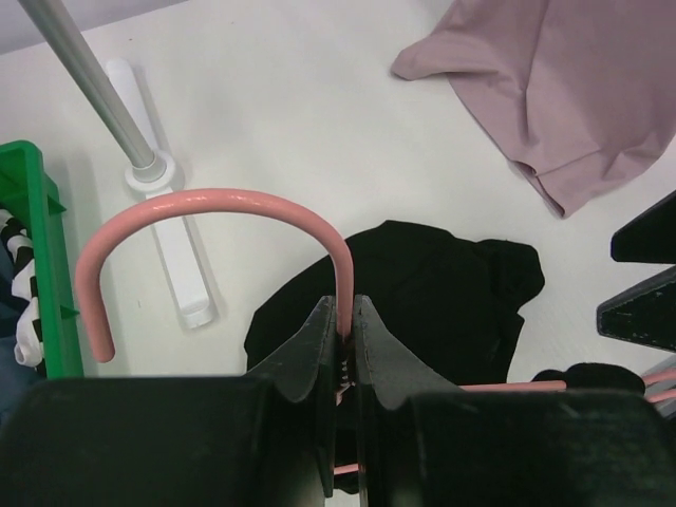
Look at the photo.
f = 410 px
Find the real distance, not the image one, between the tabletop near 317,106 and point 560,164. 11.8 inches
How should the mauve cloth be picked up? Pinch a raised fold and lift gently
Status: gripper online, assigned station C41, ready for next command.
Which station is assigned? C41
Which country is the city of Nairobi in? Nairobi is in Kenya.
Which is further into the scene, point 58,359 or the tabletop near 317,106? the tabletop near 317,106
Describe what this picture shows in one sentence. A black gripper holds a pink hanger with a curved hook above a white surface, with a black cloth, a mauve cloth, a green bin and the foot of a metal pole nearby.
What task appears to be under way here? Probably putting clothes on a hanger
